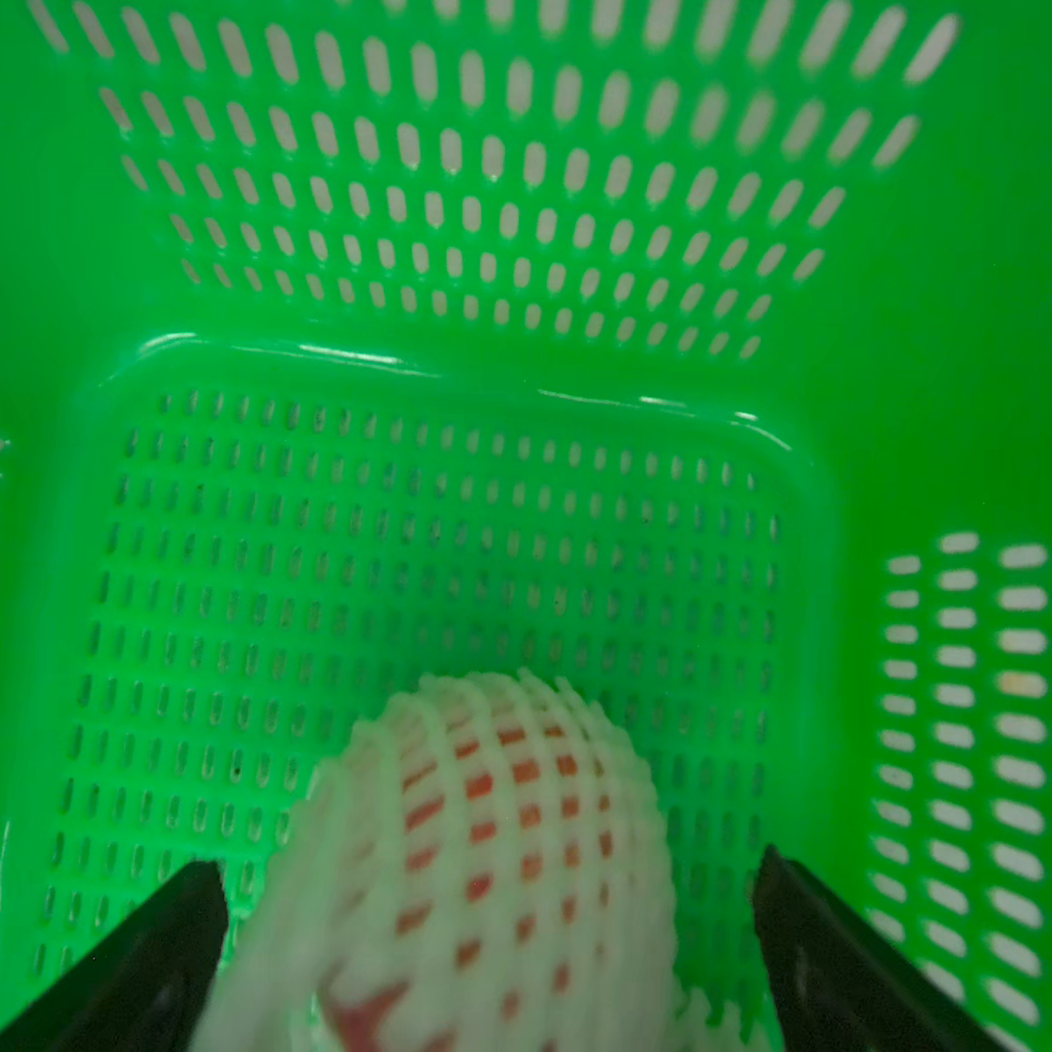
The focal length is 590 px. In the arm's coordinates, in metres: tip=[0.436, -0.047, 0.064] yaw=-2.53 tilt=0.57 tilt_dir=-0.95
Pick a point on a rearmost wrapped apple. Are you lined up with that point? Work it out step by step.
Rearmost wrapped apple: pixel (484, 802)
Going straight down, the gripper lands at: (495, 886)
Gap right in the picture: about -0.002 m
Gap up in the picture: about 0.011 m
Picture right, in the arm's axes = (cos(yaw), sin(yaw)) = (cos(-2.53), sin(-2.53)) = (-0.819, -0.574)
Picture up, in the arm's axes = (-sin(yaw), cos(yaw)) = (0.574, -0.819)
Move = gap right * picture right + gap up * picture up = -0.002 * (-0.819, -0.574) + 0.011 * (0.574, -0.819) = (0.008, -0.008) m
Goal = tip + move = (0.436, -0.047) + (0.008, -0.008) = (0.444, -0.055) m
Distance to move = sqrt(0.008^2 + (-0.008)^2) = 0.011 m
Lined up (within 0.02 m)? 0.011 < 0.02, so yes
